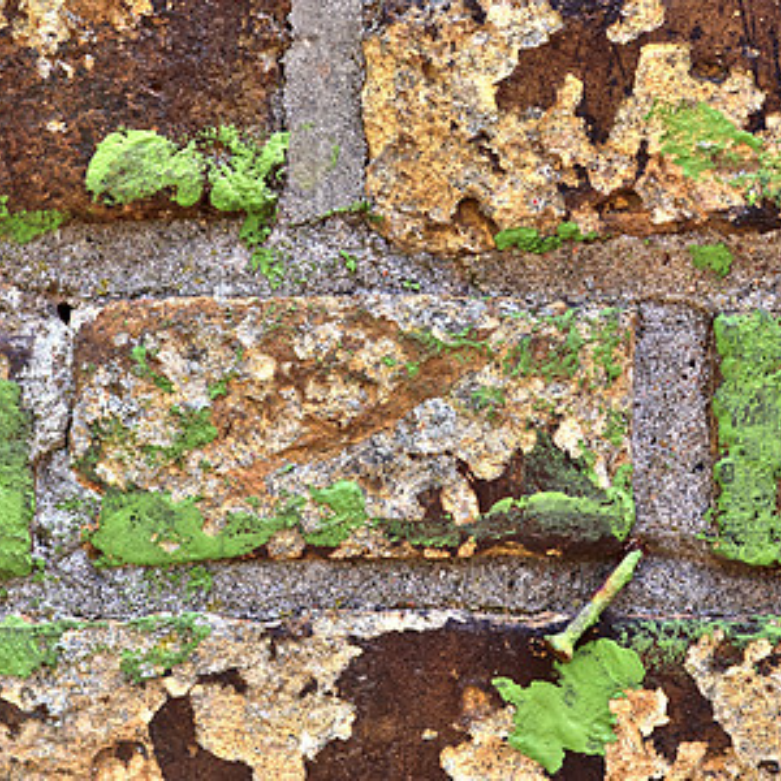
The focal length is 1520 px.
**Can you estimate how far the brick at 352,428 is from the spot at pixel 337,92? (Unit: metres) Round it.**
0.07 meters

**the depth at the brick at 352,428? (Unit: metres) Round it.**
0.29 meters

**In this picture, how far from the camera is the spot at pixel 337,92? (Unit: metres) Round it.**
0.29 meters

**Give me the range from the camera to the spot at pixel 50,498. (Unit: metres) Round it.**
0.29 meters

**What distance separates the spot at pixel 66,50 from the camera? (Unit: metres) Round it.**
0.29 meters

